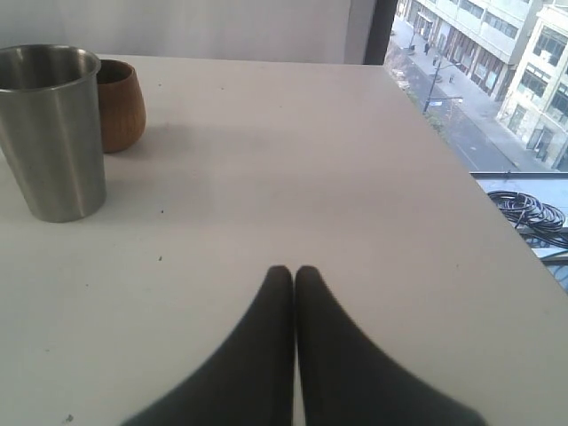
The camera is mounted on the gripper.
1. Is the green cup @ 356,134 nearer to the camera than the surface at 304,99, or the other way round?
I can't tell, because I don't see any green cup.
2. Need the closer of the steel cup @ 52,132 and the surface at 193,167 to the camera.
the steel cup @ 52,132
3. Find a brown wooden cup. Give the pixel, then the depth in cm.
120,104, 45.1 centimetres
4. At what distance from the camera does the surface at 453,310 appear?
35.3 centimetres
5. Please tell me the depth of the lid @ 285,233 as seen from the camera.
I don't see the lid anywhere in the frame.
